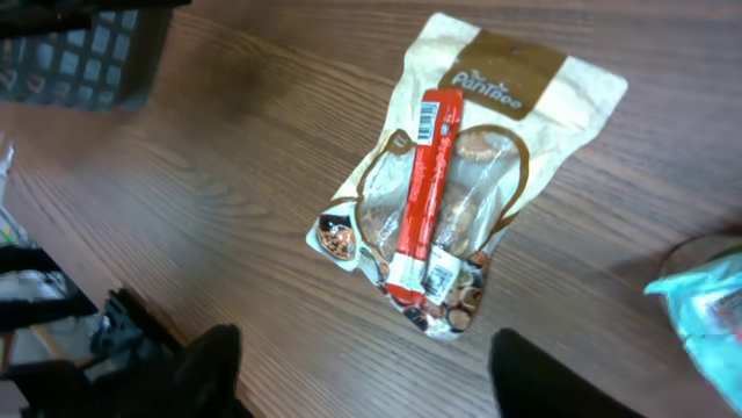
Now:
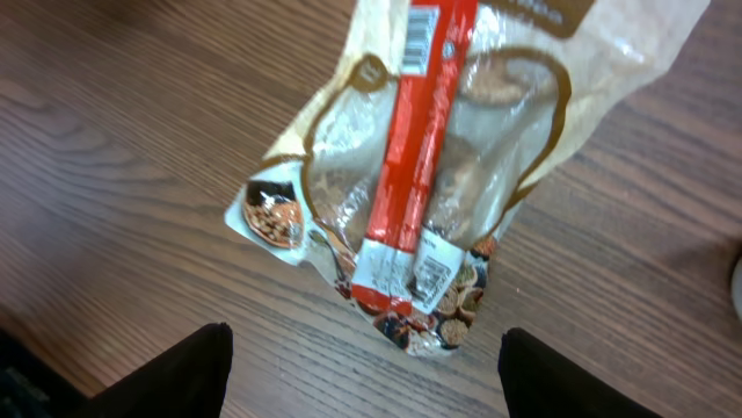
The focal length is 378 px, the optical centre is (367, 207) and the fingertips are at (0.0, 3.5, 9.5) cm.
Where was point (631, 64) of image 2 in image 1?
[570, 132]
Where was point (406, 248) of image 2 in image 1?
[420, 258]
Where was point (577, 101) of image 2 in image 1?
[536, 157]
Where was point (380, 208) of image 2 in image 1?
[404, 231]
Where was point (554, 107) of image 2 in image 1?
[520, 162]
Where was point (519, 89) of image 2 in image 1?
[493, 152]
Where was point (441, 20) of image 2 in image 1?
[440, 110]
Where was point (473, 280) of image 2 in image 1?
[470, 281]
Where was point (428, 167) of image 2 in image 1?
[433, 204]
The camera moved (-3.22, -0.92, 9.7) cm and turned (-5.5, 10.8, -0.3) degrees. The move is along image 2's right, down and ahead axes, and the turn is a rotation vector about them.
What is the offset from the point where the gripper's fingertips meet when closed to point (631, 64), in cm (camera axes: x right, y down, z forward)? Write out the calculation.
In image 1: (570, 132)
Lens distortion: small
Corrected for the turn = (570, 132) rotated by (5.5, -10.8, 0.3) degrees = (490, 102)
Shift in x = 490 - 631 = -141 px
Pixels from centre = 490 - 367 = 123 px
Depth = (focal length × move right - pixels from centre × move ahead) / shift = (378 × (-3.22) - 123 × 9.7) / (-141) = (-1217.16 - 1193.1) / (-141) = -2410.26 / (-141) = 17.1 cm
Right of the camera ≈ 12.1 cm
Down from the camera ≈ -6.6 cm
From the fingertips = (right, down, depth) - fingertips = (12.1, -6.6, 17.1) - (0.0, 3.5, 9.5) = (12.1, -10.1, 7.6) cm
If I closed now, would that point be between the fingertips? no
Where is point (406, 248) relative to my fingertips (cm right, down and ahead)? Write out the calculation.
In image 1: (420, 258)
Lens distortion: small
Corrected for the turn = (420, 258) rotated by (5.5, -10.8, 0.3) degrees = (348, 221)
Shift in x = 348 - 406 = -58 px
Pixels from centre = 348 - 367 = -19 px
Depth = (focal length × move right - pixels from centre × move ahead) / shift = (378 × (-3.22) - (-19) × 9.7) / (-58) = (-1217.16 - (-184.3)) / (-58) = -1032.86 / (-58) = 17.8 cm
Right of the camera = (x - centre x) × depth / focal length = (406 - 367) × 17.8 / 378 = 1.8 cm
Down from the camera = (y - centre y) × depth / focal length = (248 - 207) × 17.8 / 378 = 1.9 cm
From the fingertips = (right, down, depth) - fingertips = (1.8, 1.9, 17.8) - (0.0, 3.5, 9.5) = (1.8, -1.6, 8.3) cm
If I closed now, would that point be between the fingertips? no
